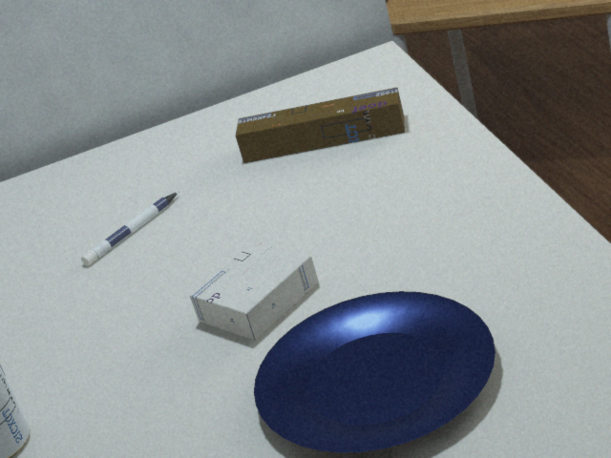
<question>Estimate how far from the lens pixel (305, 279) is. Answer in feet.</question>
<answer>roughly 4.0 feet</answer>
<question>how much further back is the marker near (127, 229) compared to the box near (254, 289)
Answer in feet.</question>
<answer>roughly 0.7 feet</answer>
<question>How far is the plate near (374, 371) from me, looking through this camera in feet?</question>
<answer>roughly 3.6 feet</answer>
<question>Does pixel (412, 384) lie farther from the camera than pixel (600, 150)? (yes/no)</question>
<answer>no</answer>
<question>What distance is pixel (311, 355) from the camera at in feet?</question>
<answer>roughly 3.7 feet</answer>
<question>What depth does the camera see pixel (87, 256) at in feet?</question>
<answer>roughly 4.5 feet</answer>
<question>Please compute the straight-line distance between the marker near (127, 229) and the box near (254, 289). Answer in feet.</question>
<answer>roughly 0.8 feet</answer>
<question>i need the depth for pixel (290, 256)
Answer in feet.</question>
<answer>roughly 4.0 feet</answer>
